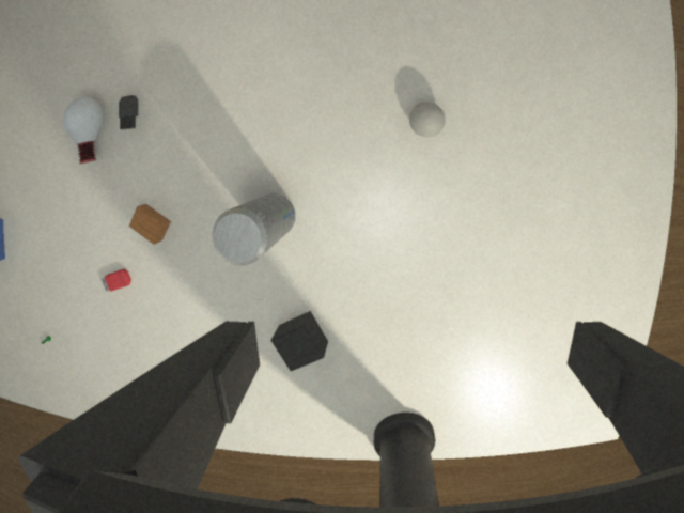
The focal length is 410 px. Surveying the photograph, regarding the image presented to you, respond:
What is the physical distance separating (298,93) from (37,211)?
454mm

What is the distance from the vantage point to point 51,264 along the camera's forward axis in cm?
53.8

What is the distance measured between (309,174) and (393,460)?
1.190ft

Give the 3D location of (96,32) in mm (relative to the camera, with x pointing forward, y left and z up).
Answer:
(442, 353, 311)

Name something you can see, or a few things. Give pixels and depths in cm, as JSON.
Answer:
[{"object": "cube", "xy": [300, 341], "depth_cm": 47.0}, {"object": "bulb", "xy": [83, 125], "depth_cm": 42.9}, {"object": "ball", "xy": [426, 119], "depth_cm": 40.1}, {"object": "block", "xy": [150, 223], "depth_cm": 47.5}, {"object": "can", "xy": [252, 228], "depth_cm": 35.1}, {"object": "plug", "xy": [128, 111], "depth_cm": 45.0}]

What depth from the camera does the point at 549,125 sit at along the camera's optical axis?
0.423 meters

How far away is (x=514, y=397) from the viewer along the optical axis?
51.8 cm

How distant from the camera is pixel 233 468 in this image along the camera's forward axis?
1.670 m

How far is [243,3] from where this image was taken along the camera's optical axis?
42.1cm

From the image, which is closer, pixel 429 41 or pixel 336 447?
pixel 429 41

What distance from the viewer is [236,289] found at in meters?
0.514

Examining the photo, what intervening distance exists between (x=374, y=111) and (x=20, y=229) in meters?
0.592

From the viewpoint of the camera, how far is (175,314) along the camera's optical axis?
0.533 metres

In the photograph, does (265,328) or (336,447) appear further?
(336,447)

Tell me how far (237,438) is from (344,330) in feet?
0.862

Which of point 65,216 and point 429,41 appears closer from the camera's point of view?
point 429,41

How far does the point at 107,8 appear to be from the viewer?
0.432 metres

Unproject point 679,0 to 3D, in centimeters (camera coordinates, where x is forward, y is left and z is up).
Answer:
(96.4, -129.4, 102.2)
